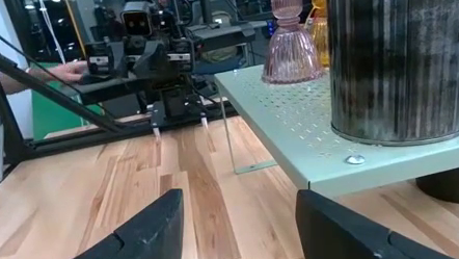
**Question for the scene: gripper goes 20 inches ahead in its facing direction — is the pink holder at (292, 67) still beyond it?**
No

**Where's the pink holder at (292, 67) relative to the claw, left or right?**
Right

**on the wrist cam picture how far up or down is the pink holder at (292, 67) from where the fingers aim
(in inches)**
Up by 0.4 inches

